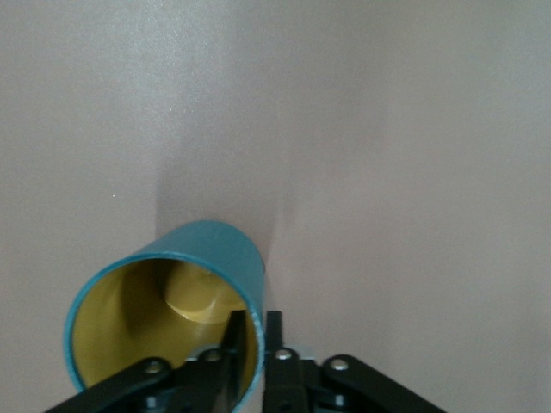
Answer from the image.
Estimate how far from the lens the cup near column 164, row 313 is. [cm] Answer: 20.2 cm
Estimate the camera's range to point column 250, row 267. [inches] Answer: 6.8 in
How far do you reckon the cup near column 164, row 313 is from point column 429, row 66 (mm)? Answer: 236 mm
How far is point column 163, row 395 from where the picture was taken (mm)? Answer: 105 mm
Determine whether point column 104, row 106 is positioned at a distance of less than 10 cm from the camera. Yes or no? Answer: no
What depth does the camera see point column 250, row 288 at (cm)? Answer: 14.6 cm
